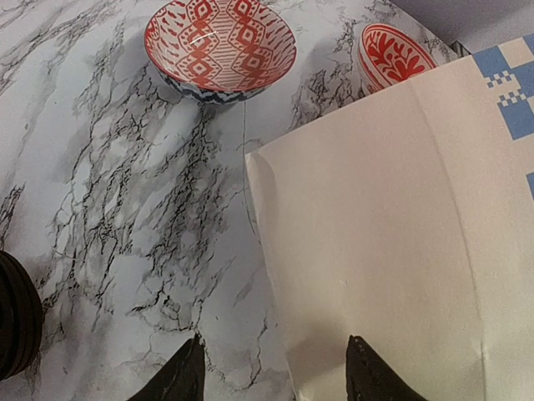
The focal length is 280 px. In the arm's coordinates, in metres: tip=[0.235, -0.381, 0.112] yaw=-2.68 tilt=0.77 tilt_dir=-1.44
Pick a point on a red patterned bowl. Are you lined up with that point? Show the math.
Red patterned bowl: pixel (219, 50)
Going straight down, the gripper lands at: (232, 322)
Gap right in the image ≈ -0.022 m
Gap up in the image ≈ 0.230 m
Image right, in the arm's axes = (cos(yaw), sin(yaw)) = (cos(-2.68), sin(-2.68)) = (-0.895, -0.445)
Image up, in the arm's axes = (-sin(yaw), cos(yaw)) = (0.445, -0.895)
Move = gap right × image right + gap up × image up = -0.022 × (-0.895, -0.445) + 0.230 × (0.445, -0.895) = (0.122, -0.196) m
Target = tip + move = (0.235, -0.381) + (0.122, -0.196) = (0.357, -0.577) m
Length of the move = √(0.122² + (-0.196)²) = 0.231 m
Lined up (within 0.02 m)? 0.231 ≥ 0.02, so no
